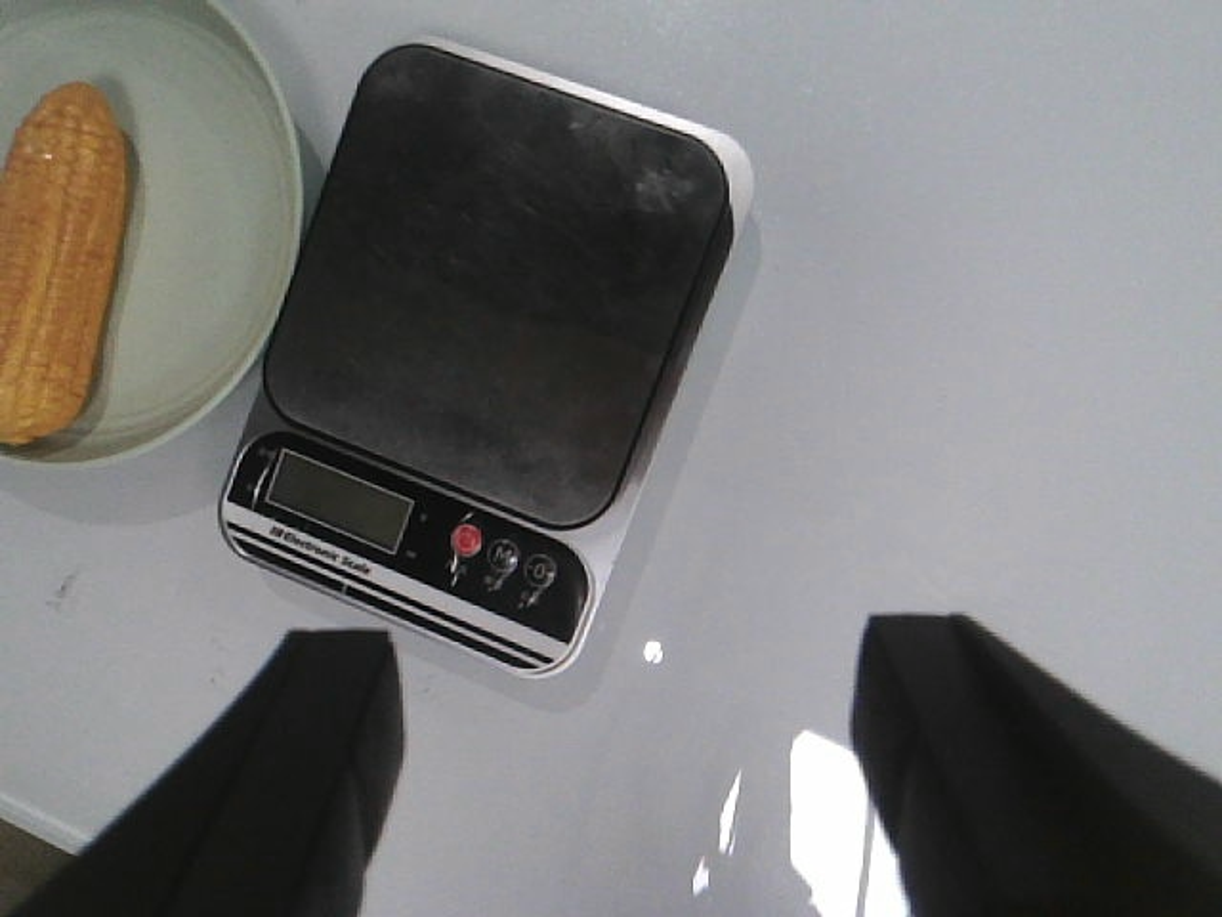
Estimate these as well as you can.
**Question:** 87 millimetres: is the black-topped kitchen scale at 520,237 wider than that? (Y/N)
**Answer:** Y

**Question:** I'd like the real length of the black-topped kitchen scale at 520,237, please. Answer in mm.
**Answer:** About 199 millimetres.

